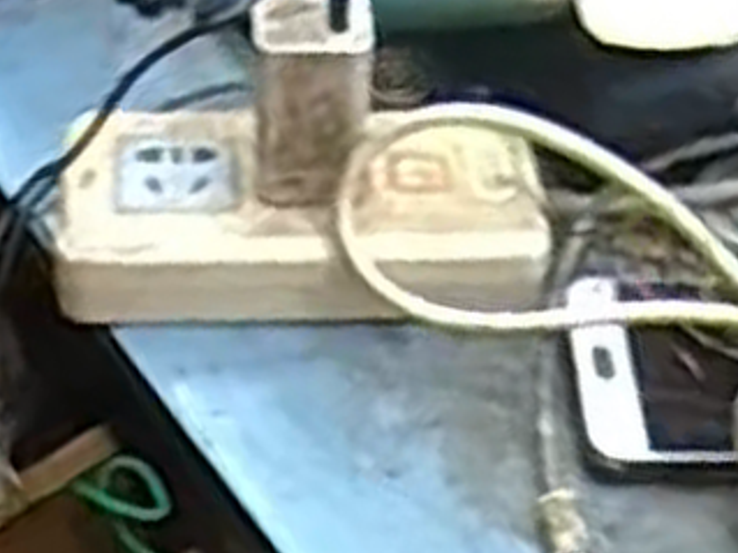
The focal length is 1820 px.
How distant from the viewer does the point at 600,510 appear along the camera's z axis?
0.520 meters

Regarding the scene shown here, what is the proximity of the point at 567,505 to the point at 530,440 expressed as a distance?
0.031 meters

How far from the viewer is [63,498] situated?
641 millimetres

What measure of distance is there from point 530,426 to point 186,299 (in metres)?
0.111

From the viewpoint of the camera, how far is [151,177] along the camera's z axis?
1.857ft

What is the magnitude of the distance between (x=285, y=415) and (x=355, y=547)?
54 mm

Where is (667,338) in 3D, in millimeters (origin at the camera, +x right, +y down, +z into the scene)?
(91, 19, 553)

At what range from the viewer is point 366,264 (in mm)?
553

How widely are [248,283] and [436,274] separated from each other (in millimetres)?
57

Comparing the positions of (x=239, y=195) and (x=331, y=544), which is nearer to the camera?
(x=331, y=544)

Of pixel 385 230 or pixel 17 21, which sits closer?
pixel 385 230

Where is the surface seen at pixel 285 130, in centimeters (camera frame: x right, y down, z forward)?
(-2.5, -4.3, 54.0)

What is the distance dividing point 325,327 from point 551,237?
0.250 feet

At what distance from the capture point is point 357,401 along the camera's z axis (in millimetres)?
548

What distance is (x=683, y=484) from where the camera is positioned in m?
0.528

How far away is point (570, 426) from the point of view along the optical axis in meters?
0.539

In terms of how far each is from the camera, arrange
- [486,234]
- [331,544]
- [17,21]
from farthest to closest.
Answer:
1. [17,21]
2. [486,234]
3. [331,544]

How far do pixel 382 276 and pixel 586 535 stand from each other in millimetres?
103

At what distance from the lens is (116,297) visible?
55.2 cm

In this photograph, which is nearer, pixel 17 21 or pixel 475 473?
pixel 475 473

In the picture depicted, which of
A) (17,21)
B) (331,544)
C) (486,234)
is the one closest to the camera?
(331,544)

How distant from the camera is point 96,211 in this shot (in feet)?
1.828

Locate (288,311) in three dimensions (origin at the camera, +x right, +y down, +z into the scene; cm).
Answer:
(-2.5, 1.1, 56.3)
